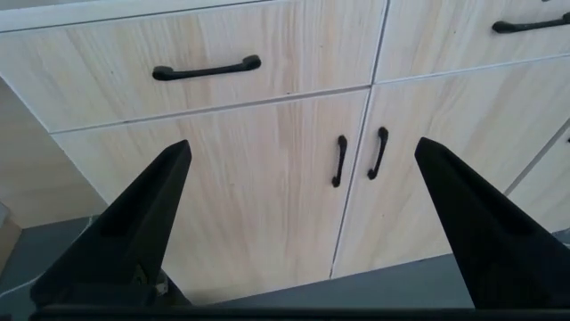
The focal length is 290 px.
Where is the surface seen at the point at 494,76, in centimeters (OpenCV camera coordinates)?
(35.7, -14.2, 49.0)

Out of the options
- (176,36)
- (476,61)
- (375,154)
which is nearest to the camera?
(176,36)

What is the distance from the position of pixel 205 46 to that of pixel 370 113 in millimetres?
300

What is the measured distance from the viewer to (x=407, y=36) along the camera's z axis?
40.6 centimetres

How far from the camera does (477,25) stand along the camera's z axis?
1.385ft

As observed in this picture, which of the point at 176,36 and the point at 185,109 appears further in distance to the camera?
the point at 185,109

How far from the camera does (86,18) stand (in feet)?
0.951

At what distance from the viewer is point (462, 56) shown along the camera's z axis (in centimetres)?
46.1

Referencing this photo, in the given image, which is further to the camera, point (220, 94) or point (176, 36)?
point (220, 94)

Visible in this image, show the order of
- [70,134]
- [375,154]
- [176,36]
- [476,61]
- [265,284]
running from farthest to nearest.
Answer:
[265,284], [375,154], [476,61], [70,134], [176,36]

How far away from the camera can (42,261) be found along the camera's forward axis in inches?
42.18

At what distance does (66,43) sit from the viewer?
305 mm

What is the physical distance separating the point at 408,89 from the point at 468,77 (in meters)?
0.104

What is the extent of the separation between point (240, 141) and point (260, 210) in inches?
9.48

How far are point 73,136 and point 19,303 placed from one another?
985mm

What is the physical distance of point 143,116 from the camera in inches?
15.81

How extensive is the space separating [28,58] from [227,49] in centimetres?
21.0

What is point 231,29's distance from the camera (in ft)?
1.104

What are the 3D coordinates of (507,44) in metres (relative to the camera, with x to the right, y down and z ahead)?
(0.349, -0.181, 0.453)

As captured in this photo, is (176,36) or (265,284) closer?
(176,36)

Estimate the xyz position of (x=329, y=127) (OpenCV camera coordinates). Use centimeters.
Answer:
(8.0, -5.7, 51.2)

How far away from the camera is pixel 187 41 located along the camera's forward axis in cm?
33.4

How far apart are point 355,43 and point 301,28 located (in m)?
0.084
